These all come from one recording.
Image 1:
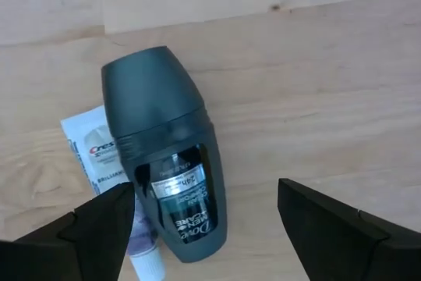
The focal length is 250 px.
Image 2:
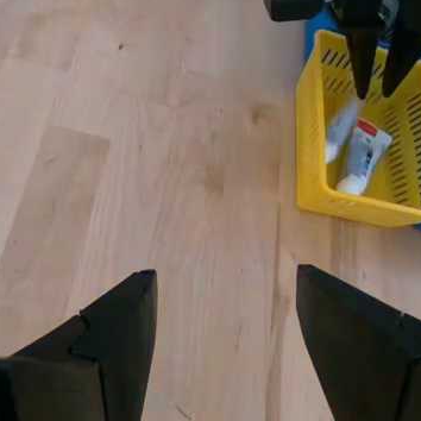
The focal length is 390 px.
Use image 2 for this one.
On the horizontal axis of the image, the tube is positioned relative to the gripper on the right.
